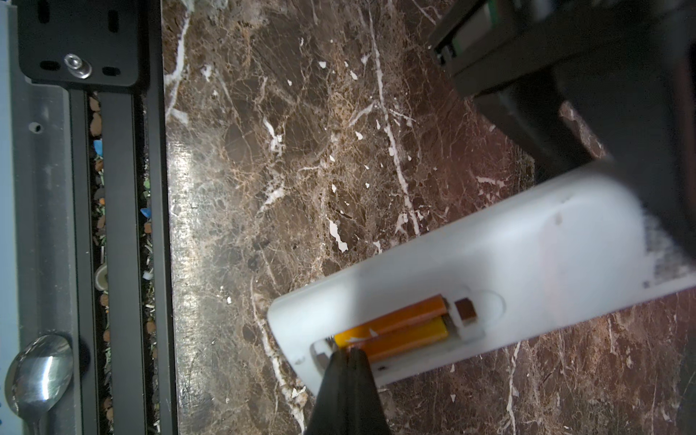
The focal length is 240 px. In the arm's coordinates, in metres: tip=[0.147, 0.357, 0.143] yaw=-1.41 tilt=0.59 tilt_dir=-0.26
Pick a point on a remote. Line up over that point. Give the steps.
Remote: at (470, 263)
Spot straight below the gripper: (303, 294)
Offset right in the image ~ 0.034 m
Offset up in the image ~ 0.038 m
Image right, in the arm's axes = (cos(yaw), sin(yaw)) = (cos(-1.41), sin(-1.41)) = (0.160, -0.987)
Image up, in the arm's axes = (-sin(yaw), cos(yaw)) = (0.987, 0.160)
Move = offset right * image right + offset up * image up = 0.034 * (0.160, -0.987) + 0.038 * (0.987, 0.160) = (0.043, -0.027) m
New position = tip + move = (0.147, 0.357) + (0.043, -0.027) = (0.190, 0.330) m
Distance to move = sqrt(0.043**2 + (-0.027)**2) = 0.051 m
Lined up before the move (within 0.02 m)? 0.051 >= 0.02, so no
